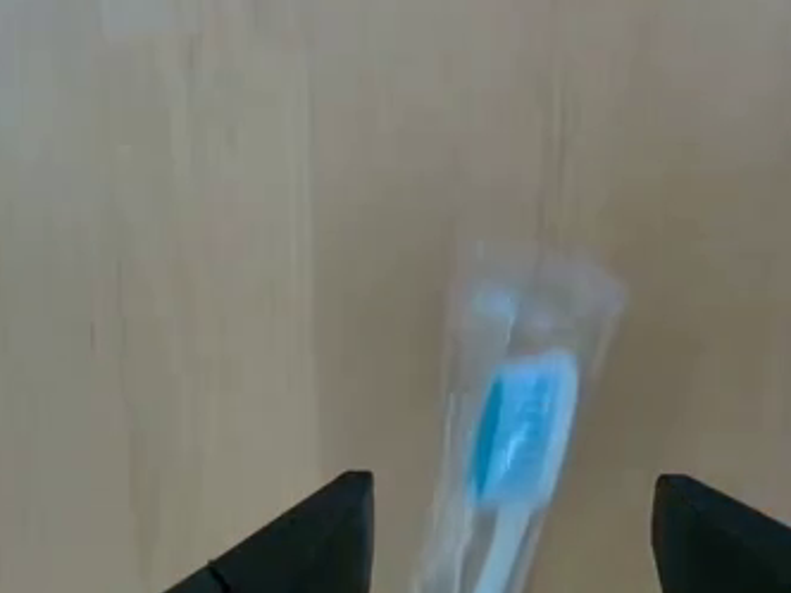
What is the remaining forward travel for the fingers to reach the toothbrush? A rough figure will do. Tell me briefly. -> 4 cm more.
